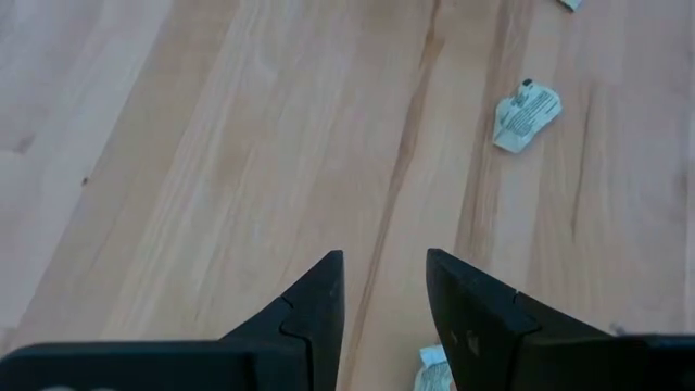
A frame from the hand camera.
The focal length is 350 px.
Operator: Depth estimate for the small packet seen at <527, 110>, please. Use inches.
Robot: 9.1
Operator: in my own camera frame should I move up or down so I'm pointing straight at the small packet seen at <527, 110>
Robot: up
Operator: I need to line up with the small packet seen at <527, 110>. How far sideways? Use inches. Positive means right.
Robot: +4.2
